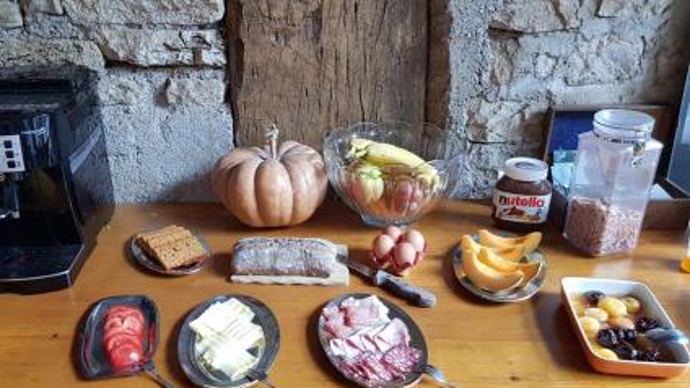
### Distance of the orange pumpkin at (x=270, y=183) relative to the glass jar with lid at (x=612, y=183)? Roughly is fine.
2 feet

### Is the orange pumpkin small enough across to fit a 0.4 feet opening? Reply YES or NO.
NO

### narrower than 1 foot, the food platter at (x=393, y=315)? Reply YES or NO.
YES

